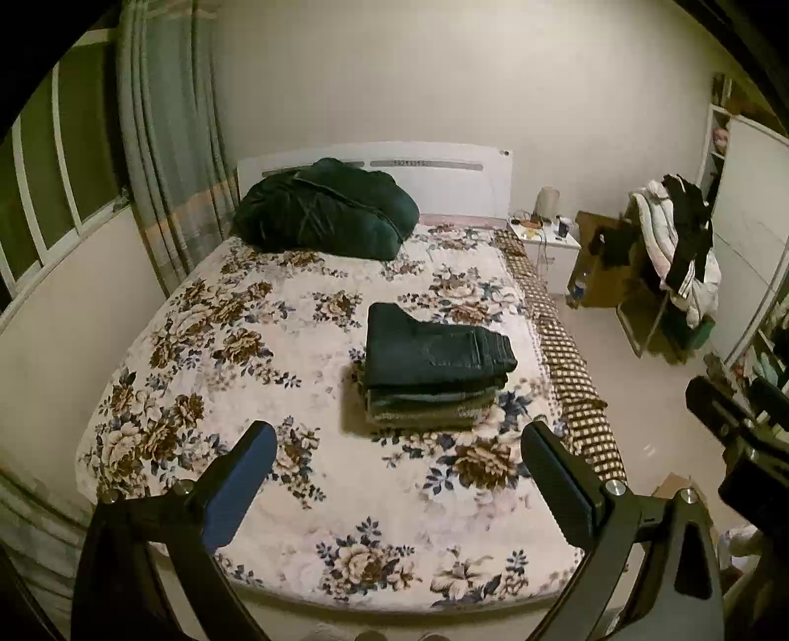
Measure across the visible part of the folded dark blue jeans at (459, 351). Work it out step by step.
Physical size ~ 33.5 cm
Edge pixels: (366, 346), (513, 355)
Apparent size = sqrt((513 - 366)**2 + (355 - 346)**2) = 147 px
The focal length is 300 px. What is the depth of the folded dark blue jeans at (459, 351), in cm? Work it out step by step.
Distance = focal length * physical size / apparent size = 300 * 33.5 / 147 = 68.4 cm
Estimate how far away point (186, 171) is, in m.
1.243
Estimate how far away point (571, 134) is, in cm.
146.4
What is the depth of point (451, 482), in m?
0.607
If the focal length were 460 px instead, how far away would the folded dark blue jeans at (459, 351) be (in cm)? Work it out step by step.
Distance = focal length * physical size / apparent size = 460 * 33.5 / 147 = 104.8 cm
